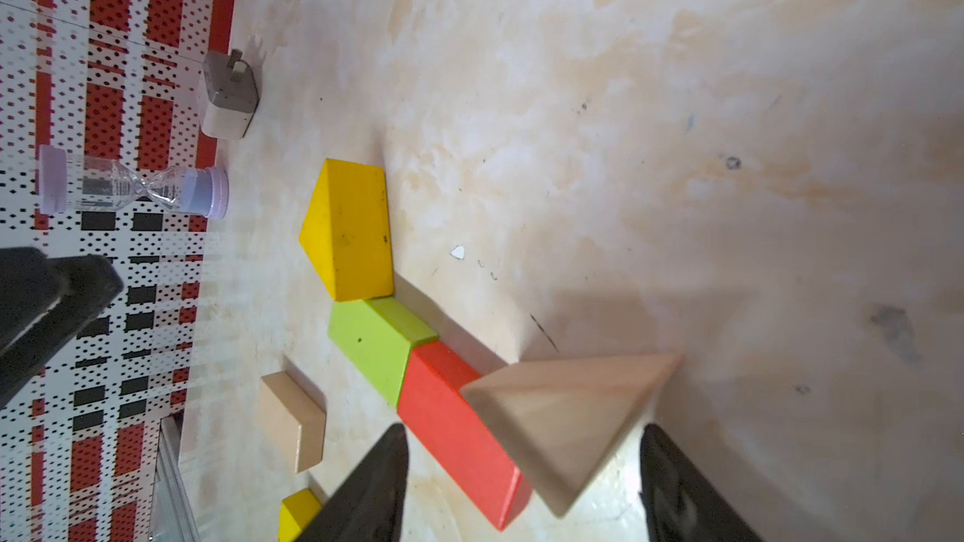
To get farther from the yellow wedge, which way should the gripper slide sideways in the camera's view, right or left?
right

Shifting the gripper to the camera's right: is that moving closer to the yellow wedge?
no

